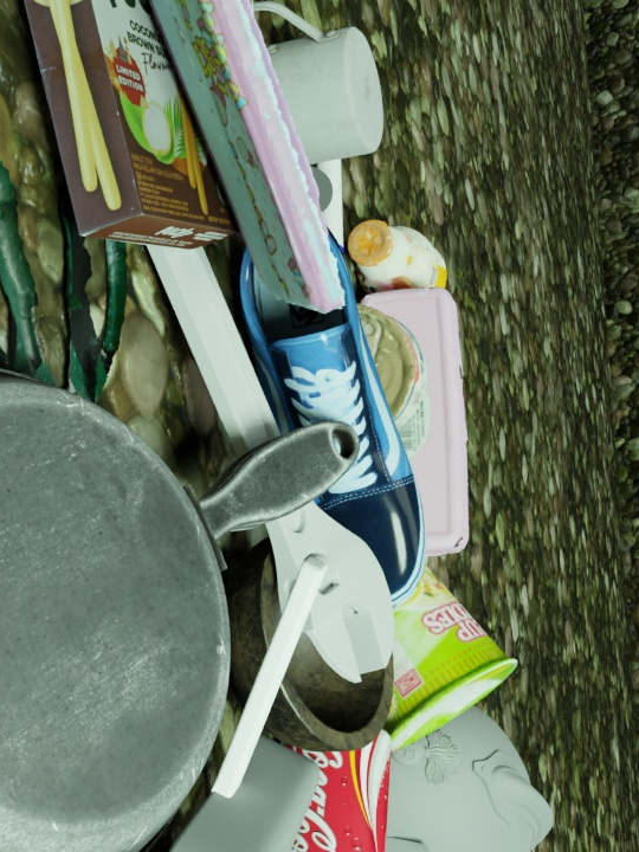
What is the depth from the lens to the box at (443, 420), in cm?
82.8
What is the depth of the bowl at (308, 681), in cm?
58.7
